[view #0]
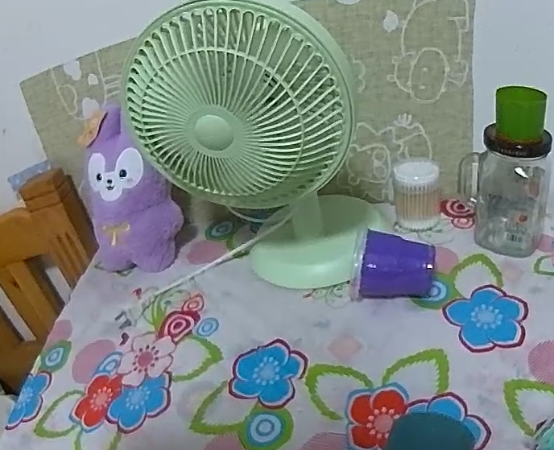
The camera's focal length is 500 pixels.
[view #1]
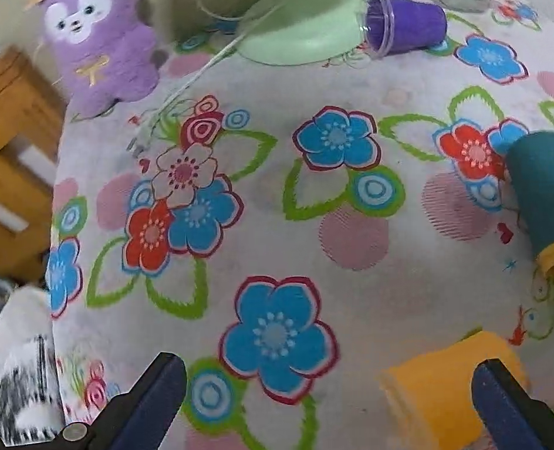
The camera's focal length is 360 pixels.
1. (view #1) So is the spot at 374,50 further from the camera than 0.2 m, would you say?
yes
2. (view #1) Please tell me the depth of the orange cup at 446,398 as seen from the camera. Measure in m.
0.151 m
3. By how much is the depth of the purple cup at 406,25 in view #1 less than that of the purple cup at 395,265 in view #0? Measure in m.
0.162 m
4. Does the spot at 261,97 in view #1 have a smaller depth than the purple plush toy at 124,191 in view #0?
yes
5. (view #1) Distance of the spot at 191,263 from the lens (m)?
0.295 m
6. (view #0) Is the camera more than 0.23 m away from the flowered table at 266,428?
yes
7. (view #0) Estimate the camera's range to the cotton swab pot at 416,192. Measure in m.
0.568 m
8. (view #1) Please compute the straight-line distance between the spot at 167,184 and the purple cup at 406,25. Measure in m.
0.283 m
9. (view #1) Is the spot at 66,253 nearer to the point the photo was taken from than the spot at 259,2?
yes
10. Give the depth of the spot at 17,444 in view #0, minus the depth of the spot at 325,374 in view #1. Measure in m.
0.231 m
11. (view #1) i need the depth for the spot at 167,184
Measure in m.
0.341 m
